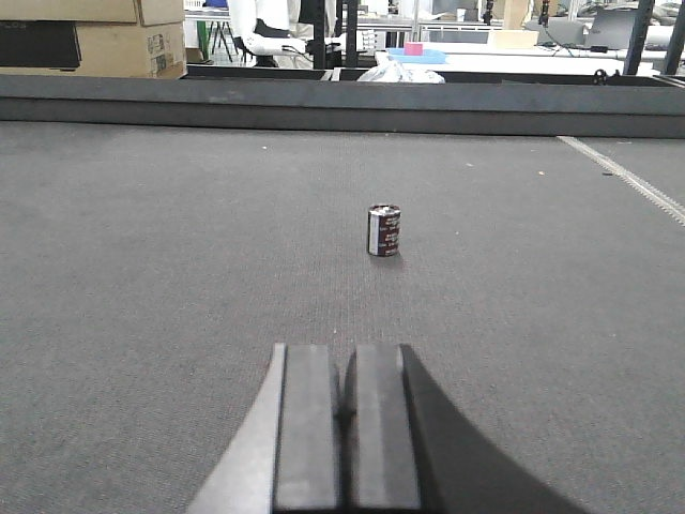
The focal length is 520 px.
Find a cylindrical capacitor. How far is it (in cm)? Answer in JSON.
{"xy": [384, 230], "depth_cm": 47.8}
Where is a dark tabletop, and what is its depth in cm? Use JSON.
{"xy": [162, 277], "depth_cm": 44.9}
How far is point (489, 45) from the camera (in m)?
2.630
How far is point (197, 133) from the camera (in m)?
0.865
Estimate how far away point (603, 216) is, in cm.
58.7
